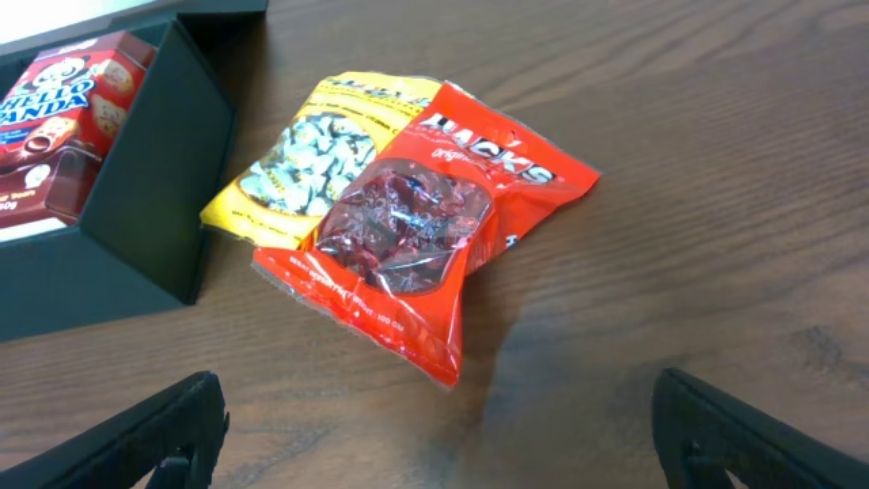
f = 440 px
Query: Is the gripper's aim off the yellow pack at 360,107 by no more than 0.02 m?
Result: no
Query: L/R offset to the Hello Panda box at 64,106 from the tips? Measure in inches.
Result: left 7.5 in
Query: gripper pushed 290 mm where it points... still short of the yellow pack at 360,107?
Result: no
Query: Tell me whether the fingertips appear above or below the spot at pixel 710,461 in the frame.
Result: above
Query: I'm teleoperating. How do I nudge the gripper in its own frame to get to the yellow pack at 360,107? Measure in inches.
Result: left 1.8 in / up 1.3 in / forward 8.8 in
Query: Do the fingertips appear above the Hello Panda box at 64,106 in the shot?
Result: no
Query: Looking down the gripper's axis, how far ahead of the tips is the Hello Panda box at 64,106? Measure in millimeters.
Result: roughly 160 mm
